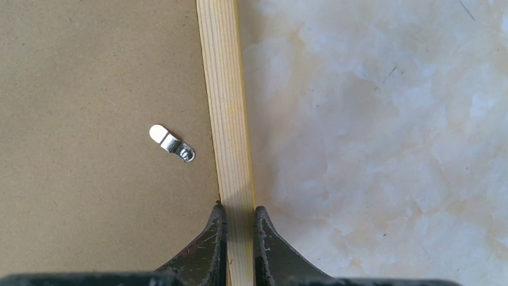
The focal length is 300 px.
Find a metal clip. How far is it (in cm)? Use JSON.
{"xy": [165, 140], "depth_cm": 14.9}
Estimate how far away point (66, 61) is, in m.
0.14
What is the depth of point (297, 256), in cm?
8.6
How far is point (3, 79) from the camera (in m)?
0.14
